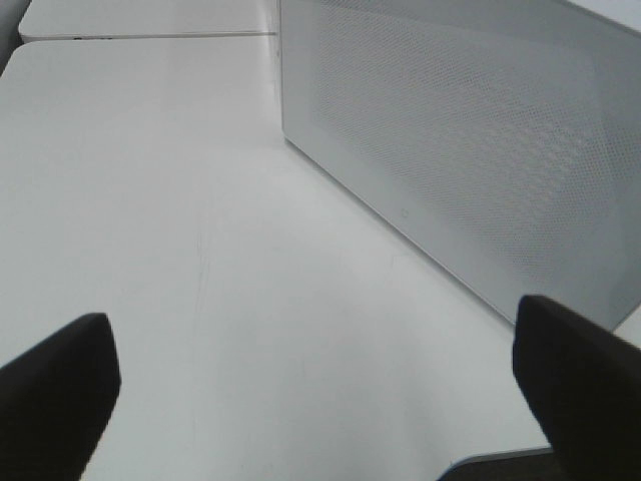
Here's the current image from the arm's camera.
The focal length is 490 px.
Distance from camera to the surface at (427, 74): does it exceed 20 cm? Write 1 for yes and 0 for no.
1
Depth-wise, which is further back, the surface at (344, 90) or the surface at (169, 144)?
The surface at (169, 144).
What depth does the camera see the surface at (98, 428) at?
Looks like 11.2 cm.
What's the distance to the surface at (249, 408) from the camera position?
That's 36.2 cm.
